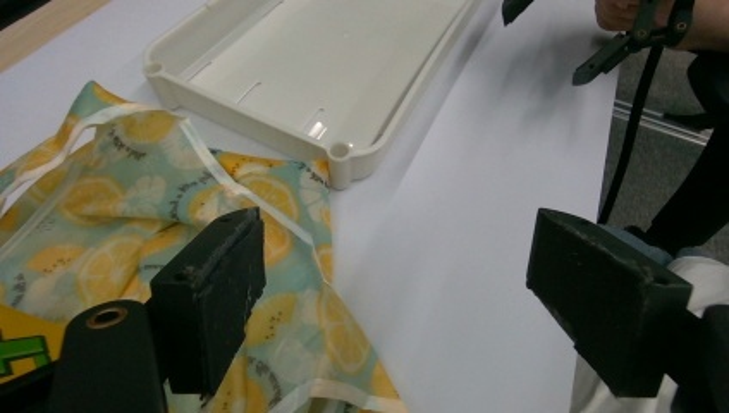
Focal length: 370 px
### Is it more than 7 inches from the camera to the spot at pixel (594, 172)?
yes

### Camera distance of the spot at pixel (246, 365), in inches? Tell me briefly.
Estimated at 6.6 inches.

### Which one is more distant from the lens: the spot at pixel (208, 388) or the spot at pixel (494, 336)? Answer in a sentence.
The more distant is the spot at pixel (494, 336).

